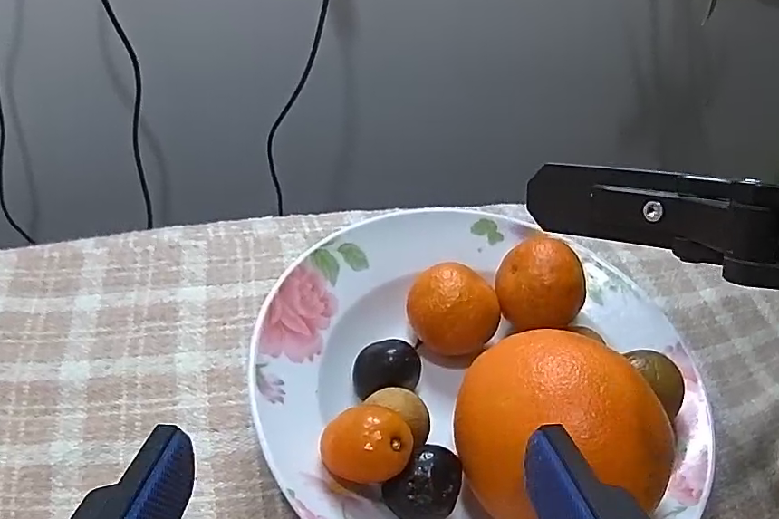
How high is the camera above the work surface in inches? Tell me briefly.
The camera is at 7.2 in.
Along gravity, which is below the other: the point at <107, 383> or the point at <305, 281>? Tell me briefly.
It's the point at <107, 383>.
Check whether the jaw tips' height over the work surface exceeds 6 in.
no
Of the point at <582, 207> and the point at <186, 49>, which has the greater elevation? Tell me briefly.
It's the point at <582, 207>.
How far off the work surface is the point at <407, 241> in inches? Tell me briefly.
Its height is 1.1 in.
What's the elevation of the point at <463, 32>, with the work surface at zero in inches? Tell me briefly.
It's 1.8 in up.
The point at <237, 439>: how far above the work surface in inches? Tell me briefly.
Its height is 0.0 in.
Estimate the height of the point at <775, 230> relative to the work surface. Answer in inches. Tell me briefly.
Its height is 5.3 in.
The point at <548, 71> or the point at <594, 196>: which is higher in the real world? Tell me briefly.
The point at <594, 196> is higher.
